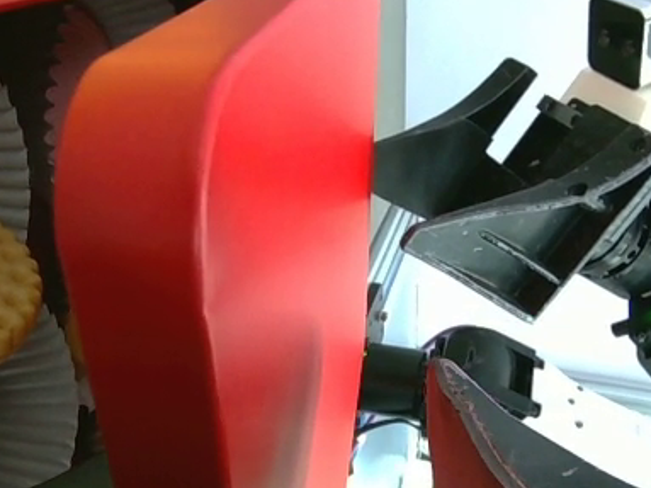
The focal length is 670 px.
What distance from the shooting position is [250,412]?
0.241 feet

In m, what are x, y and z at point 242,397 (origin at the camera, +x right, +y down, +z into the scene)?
(-0.009, 0.016, 0.069)

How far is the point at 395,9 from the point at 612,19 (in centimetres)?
32.4

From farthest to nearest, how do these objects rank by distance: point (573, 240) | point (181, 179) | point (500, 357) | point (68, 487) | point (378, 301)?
1. point (378, 301)
2. point (500, 357)
3. point (573, 240)
4. point (68, 487)
5. point (181, 179)

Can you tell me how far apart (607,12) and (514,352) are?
0.284 m

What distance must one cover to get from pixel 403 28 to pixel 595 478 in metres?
0.652

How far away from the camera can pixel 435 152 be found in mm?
365

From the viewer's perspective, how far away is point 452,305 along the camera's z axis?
0.897 m

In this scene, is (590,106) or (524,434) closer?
(524,434)

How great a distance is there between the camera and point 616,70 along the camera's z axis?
1.125 feet

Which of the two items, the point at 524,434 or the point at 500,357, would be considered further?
the point at 500,357

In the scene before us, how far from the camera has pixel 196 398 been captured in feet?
0.195

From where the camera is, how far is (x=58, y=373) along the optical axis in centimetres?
18.6

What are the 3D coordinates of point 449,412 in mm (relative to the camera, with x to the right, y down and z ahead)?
(22, 30, 115)

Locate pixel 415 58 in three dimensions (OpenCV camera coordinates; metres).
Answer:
(0.096, -0.196, 0.717)

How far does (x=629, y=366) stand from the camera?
2.802ft

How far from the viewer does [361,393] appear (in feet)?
1.817

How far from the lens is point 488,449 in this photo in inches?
3.52

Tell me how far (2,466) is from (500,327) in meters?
0.777

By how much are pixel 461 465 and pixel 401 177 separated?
27.2 cm

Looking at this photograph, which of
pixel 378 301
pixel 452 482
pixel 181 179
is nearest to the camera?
pixel 181 179

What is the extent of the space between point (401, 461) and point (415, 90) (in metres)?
0.544

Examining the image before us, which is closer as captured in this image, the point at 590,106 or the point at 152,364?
the point at 152,364
